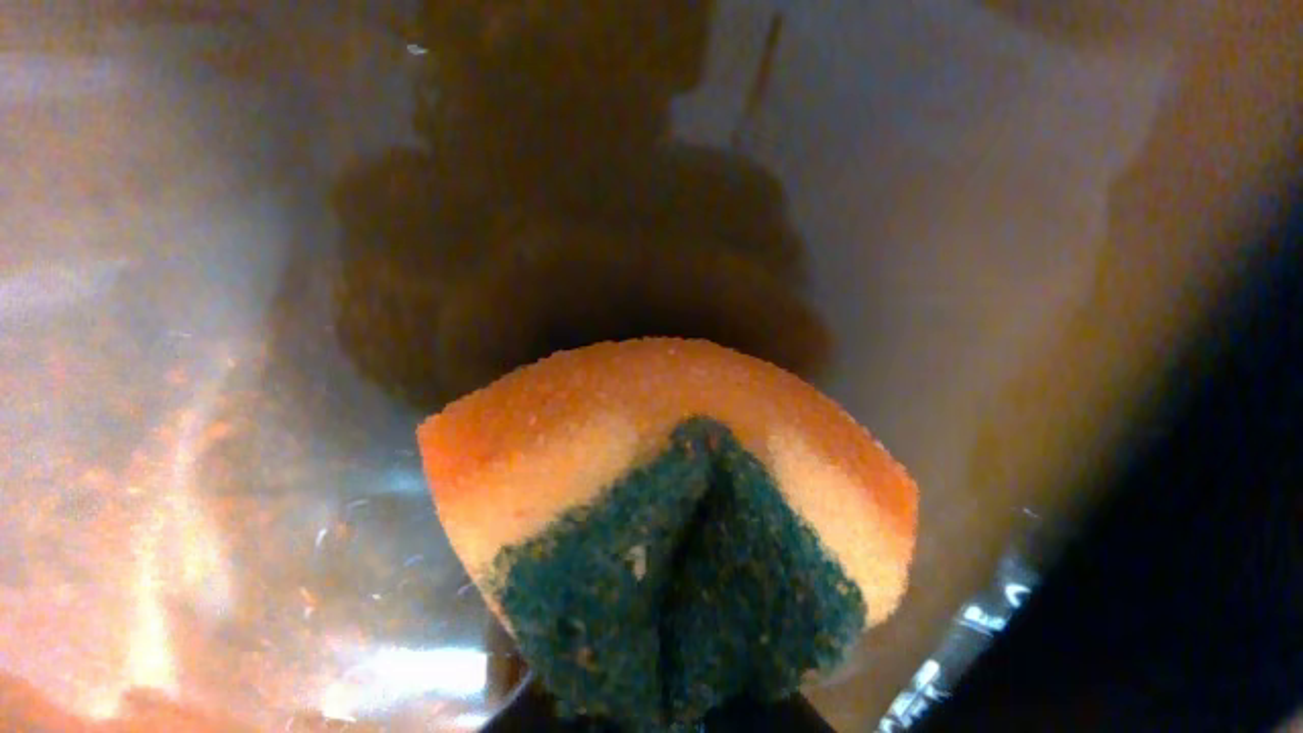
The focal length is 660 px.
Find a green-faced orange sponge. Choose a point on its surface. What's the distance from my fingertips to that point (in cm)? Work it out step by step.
Where the fingertips would meet: pixel (649, 601), depth ≈ 9.5 cm
Green-faced orange sponge: pixel (676, 505), depth ≈ 6.5 cm
Forward = object depth - fingertip depth = 6.5 - 9.5 = -3.0 cm
Right of the fingertips ≈ 0.3 cm
Down from the fingertips ≈ -2.0 cm
Distance = √(forward² + right² + down²) = √((-3.0)² + 0.3² + (-2.0)²) = 3.6 cm
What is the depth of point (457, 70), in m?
0.070
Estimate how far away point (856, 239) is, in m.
0.085
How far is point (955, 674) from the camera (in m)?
0.121
